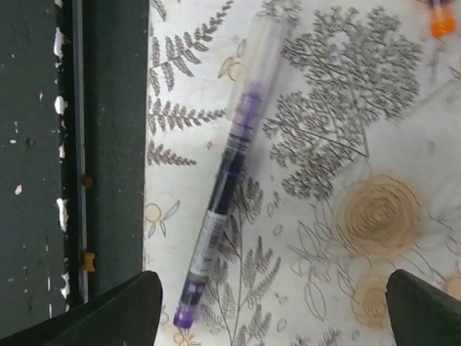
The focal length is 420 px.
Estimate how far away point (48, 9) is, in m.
0.17
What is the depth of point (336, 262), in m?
0.20
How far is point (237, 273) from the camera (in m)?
0.20
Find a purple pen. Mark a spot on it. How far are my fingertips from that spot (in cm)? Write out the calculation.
Where the fingertips would meet: pixel (273, 279), depth: about 14.9 cm
Purple pen: pixel (226, 174), depth: about 18.2 cm
Forward = object depth - fingertip depth = 18.2 - 14.9 = 3.3 cm
Right of the fingertips: about -2.0 cm
Down from the fingertips: about -4.1 cm
Straight-line distance = sqrt(forward^2 + right^2 + down^2) = sqrt(3.3^2 + (-2.0)^2 + (-4.1)^2) = 5.6 cm
